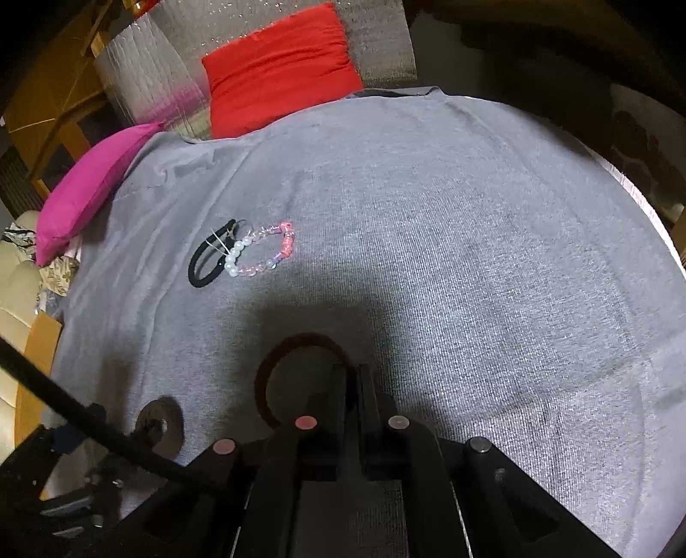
### Figure out whether the spot at <371, 271> or the spot at <404, 148> is nearer the camera.
a: the spot at <371, 271>
b: the spot at <404, 148>
a

### Which of the spot at <405, 293> and the spot at <310, 202> is the camera farther from?
a: the spot at <310, 202>
b: the spot at <405, 293>
a

### Please report the distance between the lens and the spot at <488, 262>.
a: 4.5 cm
b: 13.7 cm
c: 7.9 cm
d: 2.6 cm
b

